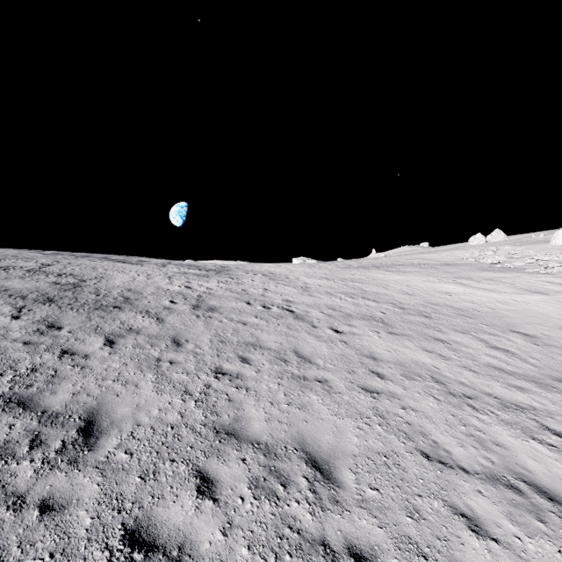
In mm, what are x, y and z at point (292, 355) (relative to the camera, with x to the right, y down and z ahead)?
(389, 2434, 9219)

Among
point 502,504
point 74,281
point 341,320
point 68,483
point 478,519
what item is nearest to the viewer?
point 68,483

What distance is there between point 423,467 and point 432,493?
1.80 ft

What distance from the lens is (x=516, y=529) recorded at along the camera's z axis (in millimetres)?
4301

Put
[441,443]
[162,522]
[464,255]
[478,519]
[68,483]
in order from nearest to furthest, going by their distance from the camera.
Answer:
[162,522] → [68,483] → [478,519] → [441,443] → [464,255]

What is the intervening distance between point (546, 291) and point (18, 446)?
26357 mm

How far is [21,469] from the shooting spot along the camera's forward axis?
4191mm

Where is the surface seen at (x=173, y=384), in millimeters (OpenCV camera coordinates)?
(-2618, 2512, 6840)

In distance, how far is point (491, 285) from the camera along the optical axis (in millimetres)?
20672

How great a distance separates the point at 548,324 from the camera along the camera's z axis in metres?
13.8

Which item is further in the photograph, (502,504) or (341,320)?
(341,320)

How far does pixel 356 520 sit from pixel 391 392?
3949 millimetres

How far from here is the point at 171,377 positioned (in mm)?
7125

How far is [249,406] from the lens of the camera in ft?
20.9

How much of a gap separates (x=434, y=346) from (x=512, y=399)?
3269 mm

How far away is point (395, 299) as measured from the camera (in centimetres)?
1777

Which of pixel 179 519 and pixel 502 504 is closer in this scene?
pixel 179 519

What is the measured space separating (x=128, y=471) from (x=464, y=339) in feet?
41.2

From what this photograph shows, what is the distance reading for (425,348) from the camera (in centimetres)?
1077

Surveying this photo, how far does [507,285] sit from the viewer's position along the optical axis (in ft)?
67.2

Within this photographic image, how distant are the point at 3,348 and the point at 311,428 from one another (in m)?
8.26

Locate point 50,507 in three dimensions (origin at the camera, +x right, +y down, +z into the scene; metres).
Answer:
(-3.06, 3.00, 3.73)
